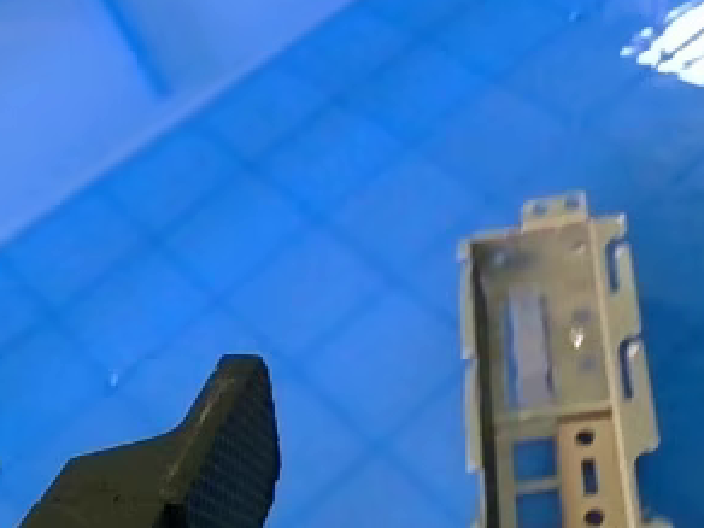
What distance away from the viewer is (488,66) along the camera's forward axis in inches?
11.21

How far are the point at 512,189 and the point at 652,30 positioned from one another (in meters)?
0.065

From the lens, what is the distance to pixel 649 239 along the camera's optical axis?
23.3 centimetres

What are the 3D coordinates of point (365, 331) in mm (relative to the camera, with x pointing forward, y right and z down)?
(239, 4, 15)

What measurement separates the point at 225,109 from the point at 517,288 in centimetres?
11.7

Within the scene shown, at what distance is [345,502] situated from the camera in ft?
0.701

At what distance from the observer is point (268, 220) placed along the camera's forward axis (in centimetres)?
27.0

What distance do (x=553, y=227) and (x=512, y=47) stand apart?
0.089 metres

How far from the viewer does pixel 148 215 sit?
0.283 meters

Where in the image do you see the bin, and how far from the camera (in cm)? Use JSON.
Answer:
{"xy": [3, 153], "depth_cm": 28.0}

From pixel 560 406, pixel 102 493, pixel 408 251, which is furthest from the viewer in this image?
pixel 408 251

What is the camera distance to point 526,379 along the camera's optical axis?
0.674ft

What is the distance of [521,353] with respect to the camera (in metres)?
0.210

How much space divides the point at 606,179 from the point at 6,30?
14.5 cm

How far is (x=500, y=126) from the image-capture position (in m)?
0.269

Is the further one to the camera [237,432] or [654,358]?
[654,358]

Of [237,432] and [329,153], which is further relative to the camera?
[329,153]

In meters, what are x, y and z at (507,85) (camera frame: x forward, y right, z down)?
(0.278, 0.042, -0.047)
